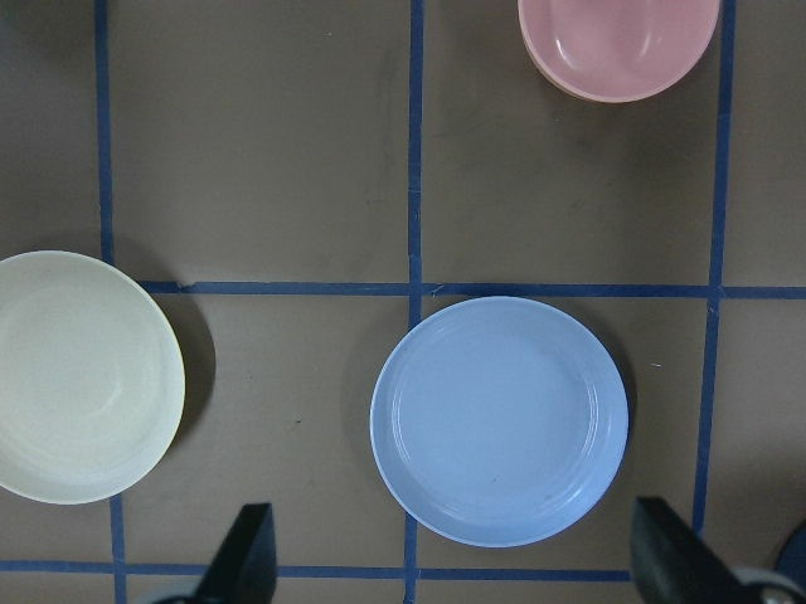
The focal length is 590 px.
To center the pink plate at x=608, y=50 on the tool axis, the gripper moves 5.6 inches right and 8.5 inches up.
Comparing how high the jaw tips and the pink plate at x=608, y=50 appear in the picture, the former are lower.
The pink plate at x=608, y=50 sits 15.9 inches from the gripper's fingertips.
